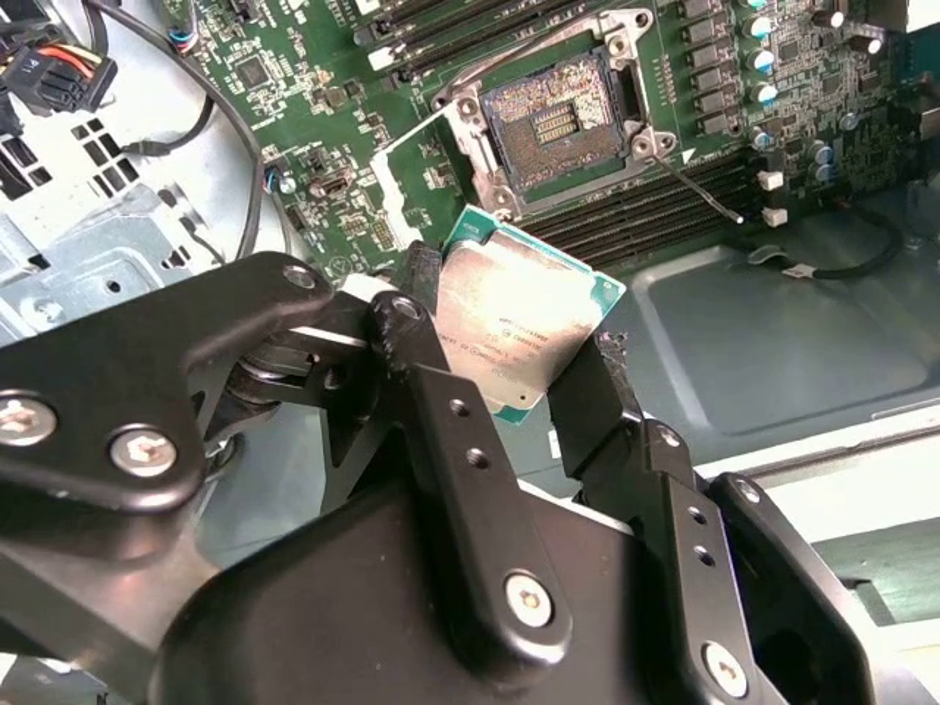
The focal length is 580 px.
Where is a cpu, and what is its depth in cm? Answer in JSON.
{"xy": [519, 325], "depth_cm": 14.5}
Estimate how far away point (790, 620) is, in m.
0.092
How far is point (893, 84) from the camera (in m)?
0.262
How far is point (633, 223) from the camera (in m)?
0.302
